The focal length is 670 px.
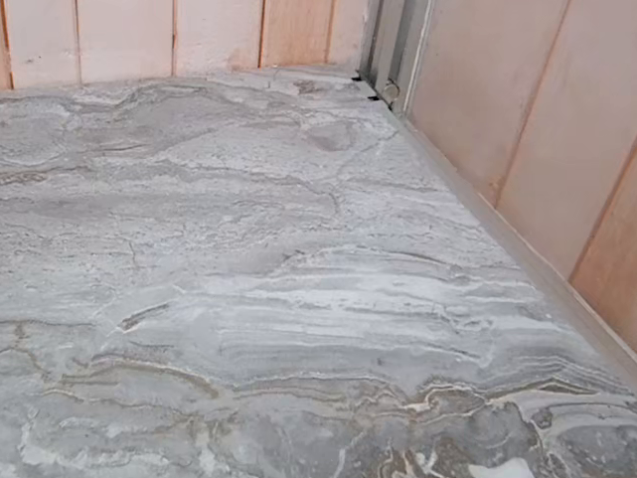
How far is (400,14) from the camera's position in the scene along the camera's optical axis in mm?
505

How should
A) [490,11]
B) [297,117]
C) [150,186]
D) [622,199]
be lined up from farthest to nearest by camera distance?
[490,11] > [297,117] > [622,199] > [150,186]

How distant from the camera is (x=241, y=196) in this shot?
14.00 inches

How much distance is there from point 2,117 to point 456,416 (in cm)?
30.3

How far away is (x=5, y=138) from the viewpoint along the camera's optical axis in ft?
1.199

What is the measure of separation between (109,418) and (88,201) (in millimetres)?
135

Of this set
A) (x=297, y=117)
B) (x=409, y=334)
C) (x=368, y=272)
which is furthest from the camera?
(x=297, y=117)

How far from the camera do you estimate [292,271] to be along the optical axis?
1.032 ft

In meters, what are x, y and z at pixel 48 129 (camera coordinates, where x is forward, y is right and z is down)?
(0.379, -0.166, -0.062)

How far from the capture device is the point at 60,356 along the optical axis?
0.829 ft

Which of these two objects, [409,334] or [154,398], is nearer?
[154,398]

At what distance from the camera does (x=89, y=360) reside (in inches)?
9.97

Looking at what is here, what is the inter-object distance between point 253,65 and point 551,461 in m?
0.349

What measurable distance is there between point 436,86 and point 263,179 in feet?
0.650

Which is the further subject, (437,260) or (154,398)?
(437,260)

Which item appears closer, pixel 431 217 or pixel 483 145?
pixel 431 217

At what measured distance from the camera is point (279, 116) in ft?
1.412

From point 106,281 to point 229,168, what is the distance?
0.111 m

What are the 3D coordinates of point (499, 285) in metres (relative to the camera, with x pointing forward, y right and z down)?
(0.330, 0.077, 0.020)

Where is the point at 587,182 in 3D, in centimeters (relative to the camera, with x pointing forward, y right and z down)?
(40.5, 13.9, -2.9)

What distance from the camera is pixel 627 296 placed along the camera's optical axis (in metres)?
0.390

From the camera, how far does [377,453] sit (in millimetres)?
247

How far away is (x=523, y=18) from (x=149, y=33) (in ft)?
0.799
